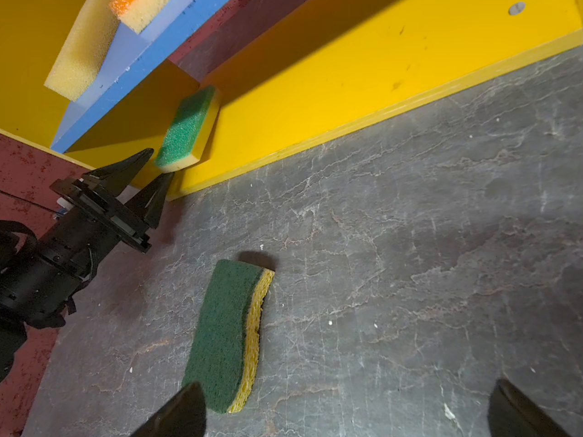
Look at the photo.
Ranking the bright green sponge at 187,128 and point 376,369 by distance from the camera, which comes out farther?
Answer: The bright green sponge at 187,128
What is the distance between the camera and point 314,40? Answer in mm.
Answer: 339 millimeters
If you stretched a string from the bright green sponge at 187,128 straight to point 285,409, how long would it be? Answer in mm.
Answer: 356 millimeters
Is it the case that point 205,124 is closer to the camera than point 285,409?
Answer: No
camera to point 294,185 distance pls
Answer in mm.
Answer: 307 millimeters
